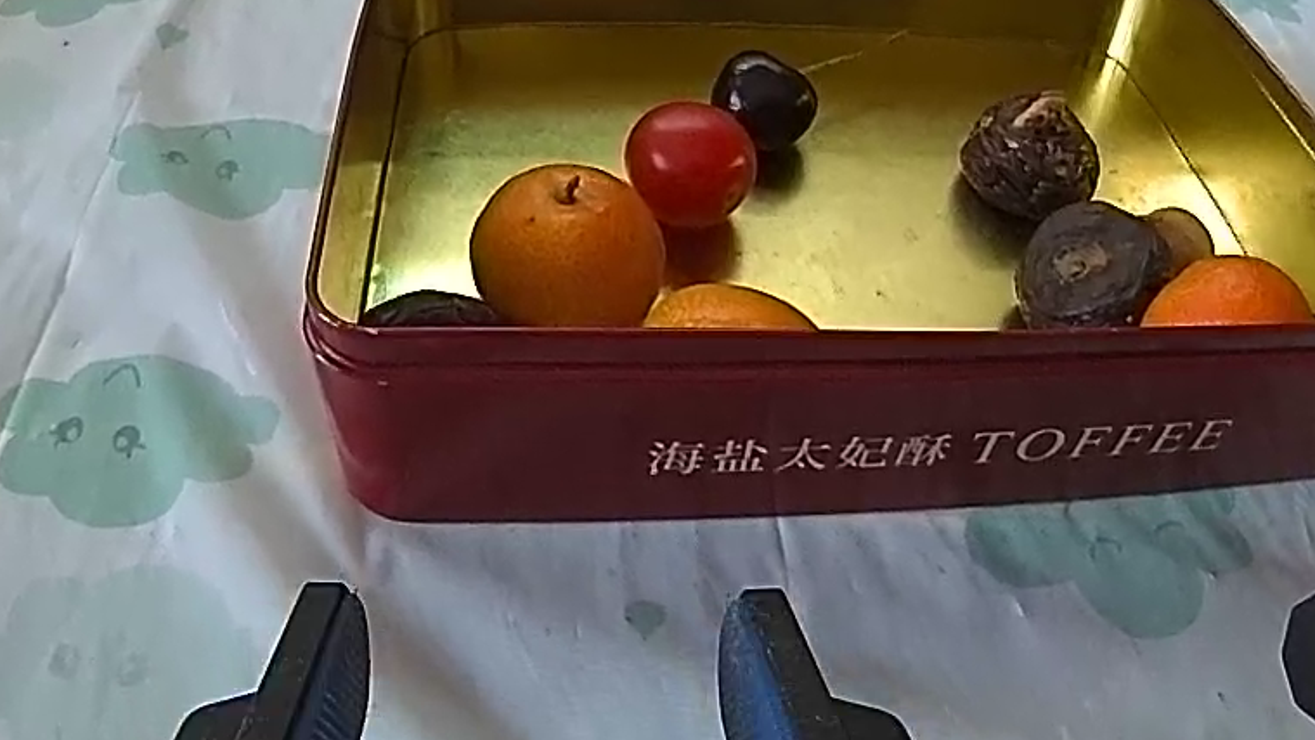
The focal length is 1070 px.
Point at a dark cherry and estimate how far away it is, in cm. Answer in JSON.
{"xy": [763, 101], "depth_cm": 26.7}
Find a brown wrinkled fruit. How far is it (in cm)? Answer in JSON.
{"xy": [1088, 266], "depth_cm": 21.5}
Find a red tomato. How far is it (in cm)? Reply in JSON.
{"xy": [690, 165], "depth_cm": 24.5}
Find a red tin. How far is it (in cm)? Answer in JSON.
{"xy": [855, 451], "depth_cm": 18.8}
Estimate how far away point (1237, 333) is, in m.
0.167
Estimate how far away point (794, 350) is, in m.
0.169
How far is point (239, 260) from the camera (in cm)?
25.5
